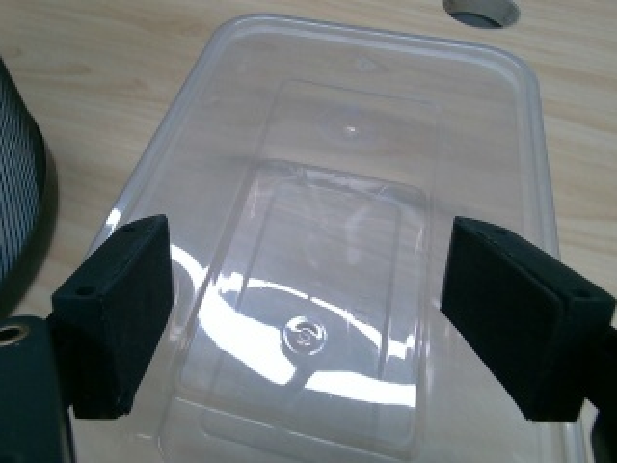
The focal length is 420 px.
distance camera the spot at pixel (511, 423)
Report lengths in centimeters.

~15.0 centimeters

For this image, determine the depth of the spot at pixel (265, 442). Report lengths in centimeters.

~14.0 centimeters

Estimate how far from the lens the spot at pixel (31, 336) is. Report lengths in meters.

~0.060 meters

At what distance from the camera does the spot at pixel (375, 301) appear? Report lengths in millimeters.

~171 millimeters

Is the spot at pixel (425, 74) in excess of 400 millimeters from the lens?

no

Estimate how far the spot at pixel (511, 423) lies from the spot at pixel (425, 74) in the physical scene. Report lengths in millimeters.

~189 millimeters

